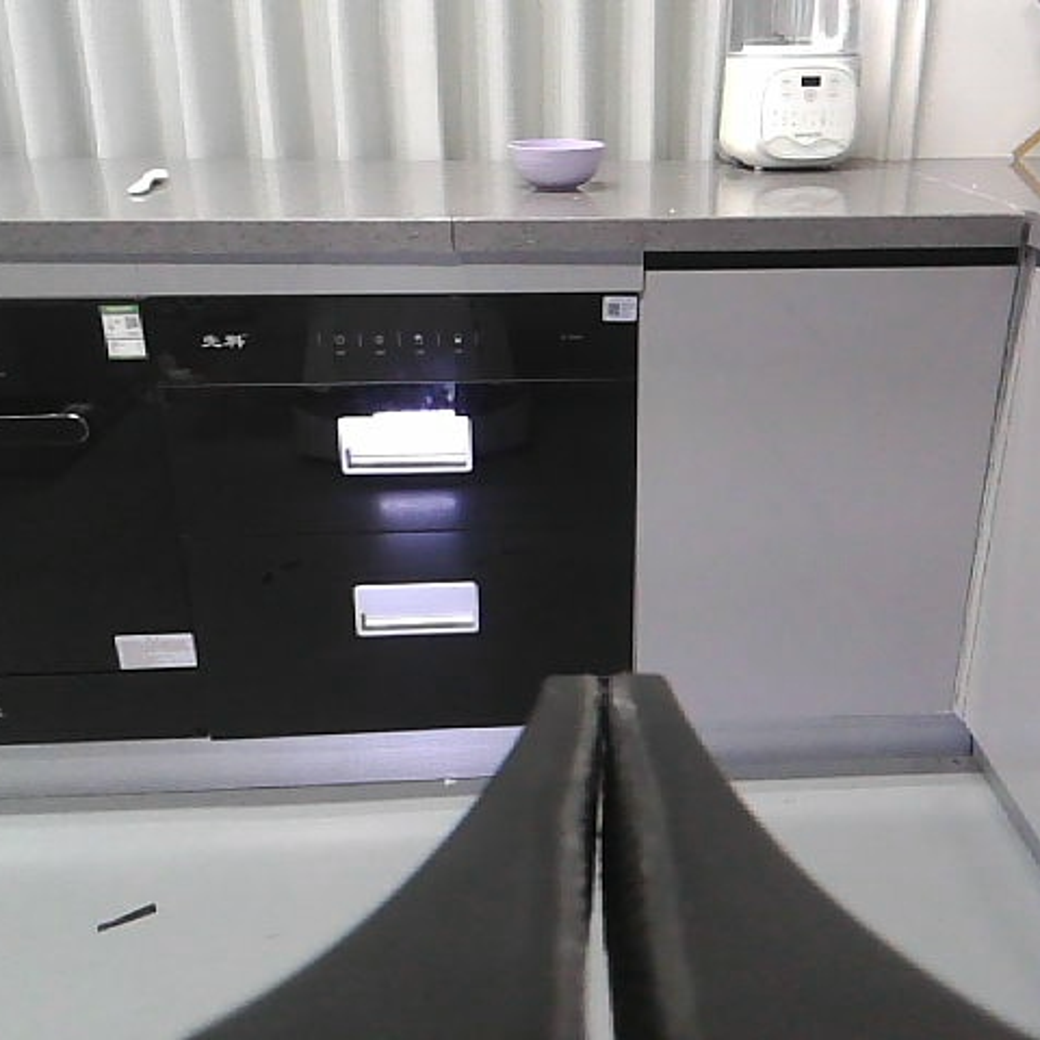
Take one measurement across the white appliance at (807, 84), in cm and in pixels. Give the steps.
Actual size ≈ 20.1 cm
Edges: (722, 84), (856, 84)
Size in the image = 856 - 722 = 134 px
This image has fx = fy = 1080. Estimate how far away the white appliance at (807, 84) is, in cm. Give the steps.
Depth = focal length × actual size / size in the image = 1080 × 20.1 / 134 = 162.0 cm
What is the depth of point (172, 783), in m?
1.54
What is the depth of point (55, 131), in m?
1.74
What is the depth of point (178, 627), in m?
1.41
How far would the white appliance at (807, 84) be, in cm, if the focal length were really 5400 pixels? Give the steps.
Depth = focal length × actual size / size in the image = 5400 × 20.1 / 134 = 810.0 cm
